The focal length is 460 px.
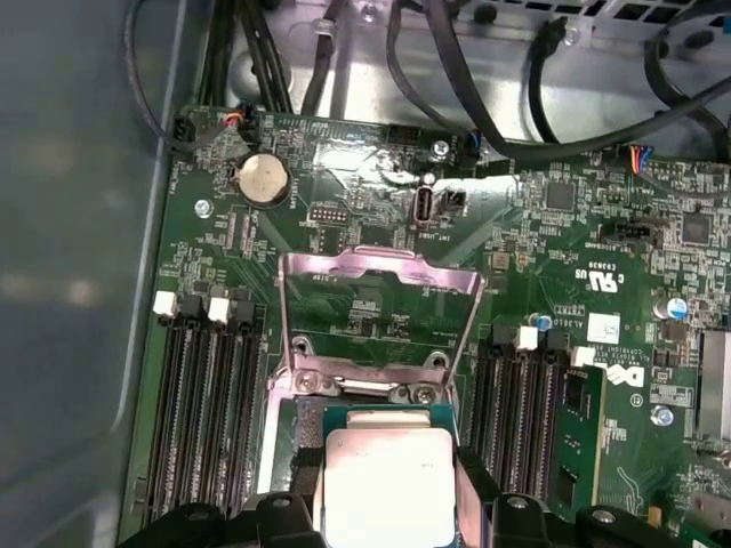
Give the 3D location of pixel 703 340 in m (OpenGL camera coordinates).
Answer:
(0.140, -0.026, -0.184)

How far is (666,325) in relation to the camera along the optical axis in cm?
18.3

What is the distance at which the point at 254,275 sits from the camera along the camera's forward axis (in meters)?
0.18

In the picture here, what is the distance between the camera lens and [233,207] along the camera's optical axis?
0.19 meters

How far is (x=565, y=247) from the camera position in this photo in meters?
0.19

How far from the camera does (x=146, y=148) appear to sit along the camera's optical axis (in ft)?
0.57

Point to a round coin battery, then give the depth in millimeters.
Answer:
(264,178), 181 millimeters

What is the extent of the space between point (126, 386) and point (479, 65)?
20.4 centimetres

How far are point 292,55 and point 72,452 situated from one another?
184mm

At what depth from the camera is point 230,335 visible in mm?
180

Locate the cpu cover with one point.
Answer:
(377, 266)

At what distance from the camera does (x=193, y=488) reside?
0.582 ft

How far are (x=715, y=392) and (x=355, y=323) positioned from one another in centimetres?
14.5

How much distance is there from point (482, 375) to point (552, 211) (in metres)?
0.07

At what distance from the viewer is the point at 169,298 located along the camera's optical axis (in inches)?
6.53

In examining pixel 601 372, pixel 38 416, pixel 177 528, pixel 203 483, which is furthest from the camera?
pixel 203 483

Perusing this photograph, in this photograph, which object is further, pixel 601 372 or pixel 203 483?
pixel 203 483

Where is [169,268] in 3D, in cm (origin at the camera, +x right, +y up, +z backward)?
(-7.9, 0.4, -18.5)

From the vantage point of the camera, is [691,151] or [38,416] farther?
[691,151]
